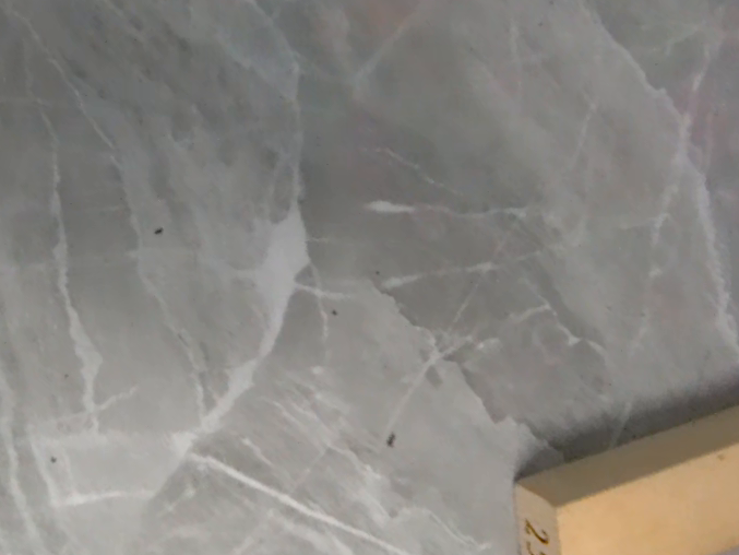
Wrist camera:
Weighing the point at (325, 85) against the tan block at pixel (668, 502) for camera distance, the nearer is the point at (325, 85).
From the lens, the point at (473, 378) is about 18 cm away.
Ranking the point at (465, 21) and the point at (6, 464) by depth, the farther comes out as the point at (465, 21).
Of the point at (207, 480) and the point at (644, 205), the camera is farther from the point at (644, 205).
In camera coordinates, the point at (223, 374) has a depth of 15 cm.
